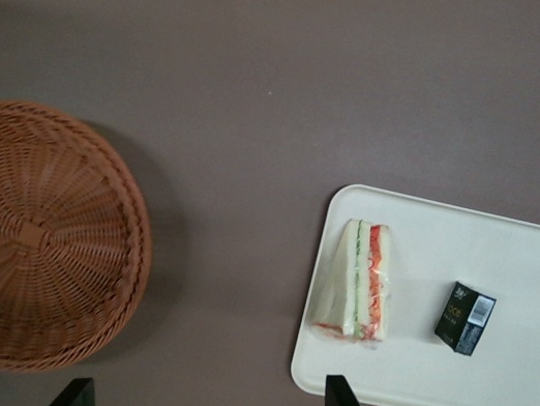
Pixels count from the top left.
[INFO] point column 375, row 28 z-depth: 47.0 cm
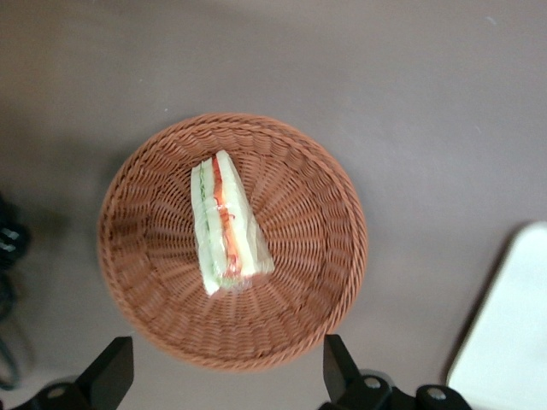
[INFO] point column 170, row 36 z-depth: 36.8 cm
